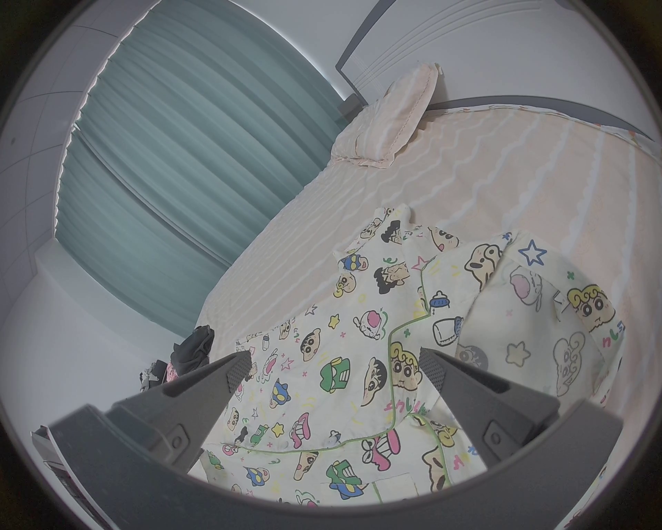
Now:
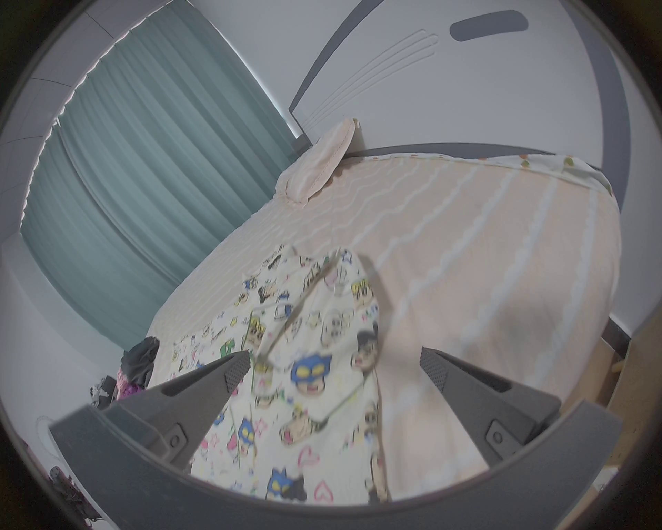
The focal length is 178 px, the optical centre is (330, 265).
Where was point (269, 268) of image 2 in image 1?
[385, 239]
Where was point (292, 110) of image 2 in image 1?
[340, 67]
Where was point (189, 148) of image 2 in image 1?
[227, 124]
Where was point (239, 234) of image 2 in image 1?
[297, 207]
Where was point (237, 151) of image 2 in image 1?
[280, 121]
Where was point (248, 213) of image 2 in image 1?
[300, 186]
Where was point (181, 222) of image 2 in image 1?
[227, 202]
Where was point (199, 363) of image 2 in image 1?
[285, 380]
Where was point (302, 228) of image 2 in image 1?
[409, 187]
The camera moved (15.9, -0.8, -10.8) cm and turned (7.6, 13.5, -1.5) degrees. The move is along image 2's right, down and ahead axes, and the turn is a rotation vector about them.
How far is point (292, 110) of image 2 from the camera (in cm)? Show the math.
Same point in image 1: (340, 67)
Lens distortion: too large to triangulate
Depth by eye ≈ 92.3 cm
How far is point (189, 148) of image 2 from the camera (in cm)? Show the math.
Same point in image 1: (227, 124)
Lens distortion: too large to triangulate
Depth by eye ≈ 102.1 cm
